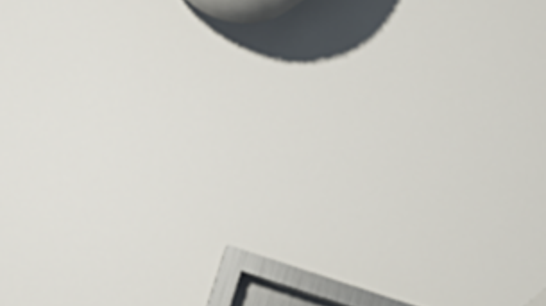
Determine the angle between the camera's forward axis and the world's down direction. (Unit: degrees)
15°
